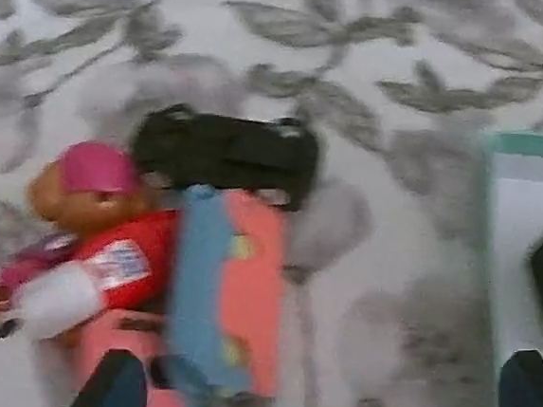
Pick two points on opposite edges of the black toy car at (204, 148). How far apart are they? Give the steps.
Actual size ≈ 7.4 cm
Endpoints: (134, 137), (317, 168)
Size in the image = √((317 − 134)² + (168 − 137)²) = 186 px
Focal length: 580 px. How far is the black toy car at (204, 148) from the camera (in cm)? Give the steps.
Distance from the camera = focal length × actual size ÷ size in the image = 580 × 7.4 ÷ 186 = 23.1 cm
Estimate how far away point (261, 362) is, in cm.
18.9
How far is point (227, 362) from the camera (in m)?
0.18
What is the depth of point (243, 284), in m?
0.19
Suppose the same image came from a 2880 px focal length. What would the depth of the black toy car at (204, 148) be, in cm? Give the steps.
Distance from the camera = focal length × actual size ÷ size in the image = 2880 × 7.4 ÷ 186 = 114.6 cm
